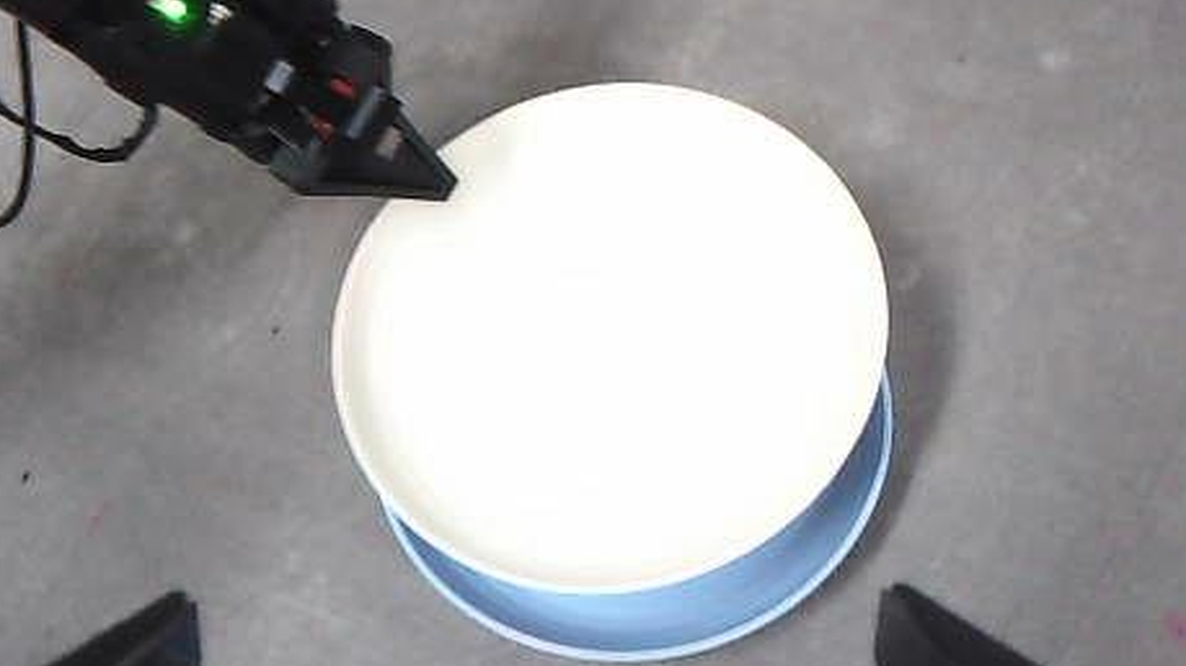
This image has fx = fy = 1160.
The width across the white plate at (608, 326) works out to 0.202 meters.
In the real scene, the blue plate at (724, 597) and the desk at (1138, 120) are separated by 0.290 meters, point to point.
